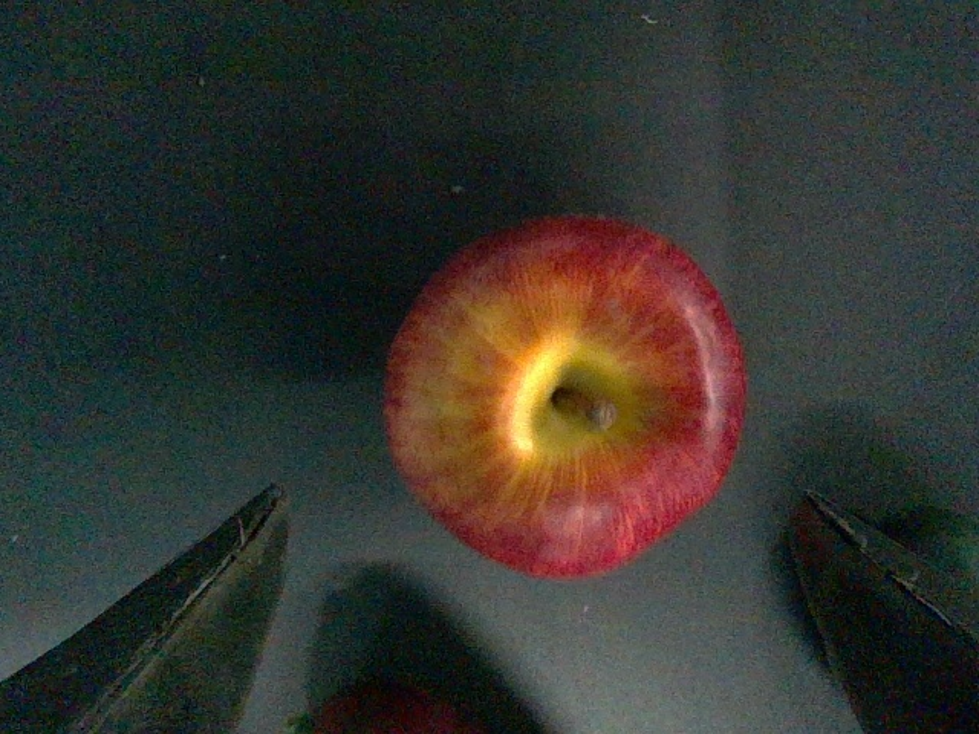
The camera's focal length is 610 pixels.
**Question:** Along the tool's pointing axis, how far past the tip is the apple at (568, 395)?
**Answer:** About 0.8 inches

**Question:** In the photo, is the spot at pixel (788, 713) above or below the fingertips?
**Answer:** Below

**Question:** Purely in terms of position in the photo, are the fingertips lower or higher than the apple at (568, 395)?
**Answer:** Lower

